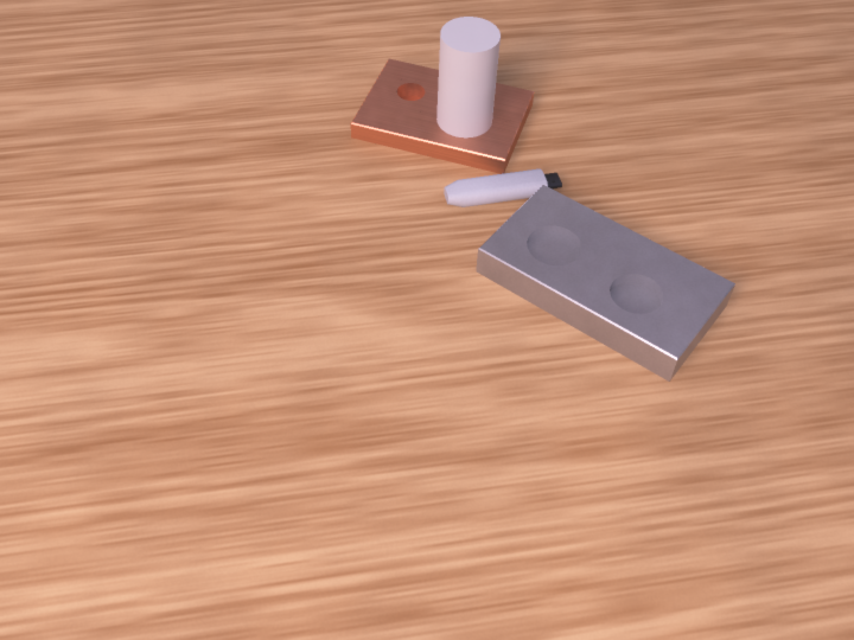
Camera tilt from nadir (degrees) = 39
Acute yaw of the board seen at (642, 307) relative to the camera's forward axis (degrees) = 55
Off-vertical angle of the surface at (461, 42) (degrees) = 90
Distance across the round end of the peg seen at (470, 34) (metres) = 0.024
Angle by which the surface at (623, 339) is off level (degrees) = 90
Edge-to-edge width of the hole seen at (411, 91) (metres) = 0.013
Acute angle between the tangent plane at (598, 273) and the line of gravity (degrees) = 90
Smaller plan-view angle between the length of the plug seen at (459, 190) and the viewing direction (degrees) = 75
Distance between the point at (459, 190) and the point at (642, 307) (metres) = 0.091
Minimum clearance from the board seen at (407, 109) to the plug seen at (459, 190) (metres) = 0.005
